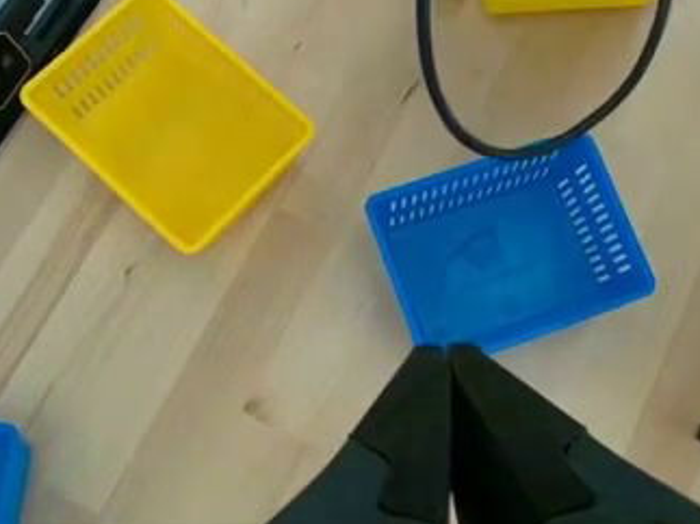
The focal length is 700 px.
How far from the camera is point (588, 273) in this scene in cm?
47.7

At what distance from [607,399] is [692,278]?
4.24 inches

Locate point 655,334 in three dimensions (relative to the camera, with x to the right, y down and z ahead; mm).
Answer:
(210, 50, 471)

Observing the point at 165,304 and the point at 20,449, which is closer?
the point at 20,449

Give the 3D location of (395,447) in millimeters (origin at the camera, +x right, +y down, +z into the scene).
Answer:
(5, 19, 70)

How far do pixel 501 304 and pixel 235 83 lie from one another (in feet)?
0.76

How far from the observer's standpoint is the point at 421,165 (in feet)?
1.62

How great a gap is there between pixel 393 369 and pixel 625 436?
6.30 inches

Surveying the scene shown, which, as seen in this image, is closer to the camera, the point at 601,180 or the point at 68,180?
the point at 601,180

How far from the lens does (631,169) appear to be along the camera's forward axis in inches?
19.64

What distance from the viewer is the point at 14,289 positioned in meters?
0.47

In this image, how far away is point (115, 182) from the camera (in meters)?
0.42

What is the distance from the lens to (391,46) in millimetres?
516

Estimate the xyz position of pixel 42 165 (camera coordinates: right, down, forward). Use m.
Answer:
(-0.212, -0.067, 0.486)

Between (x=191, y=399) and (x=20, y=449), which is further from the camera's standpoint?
(x=191, y=399)

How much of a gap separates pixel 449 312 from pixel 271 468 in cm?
15.4

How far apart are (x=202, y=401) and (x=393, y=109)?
243 millimetres

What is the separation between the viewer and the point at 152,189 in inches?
18.90

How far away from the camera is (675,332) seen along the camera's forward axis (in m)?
0.47

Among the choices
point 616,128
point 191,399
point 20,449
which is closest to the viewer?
point 20,449

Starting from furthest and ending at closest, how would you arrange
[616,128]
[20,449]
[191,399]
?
[616,128] → [191,399] → [20,449]

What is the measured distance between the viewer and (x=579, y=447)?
7.0 centimetres

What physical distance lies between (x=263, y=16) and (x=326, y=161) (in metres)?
0.12
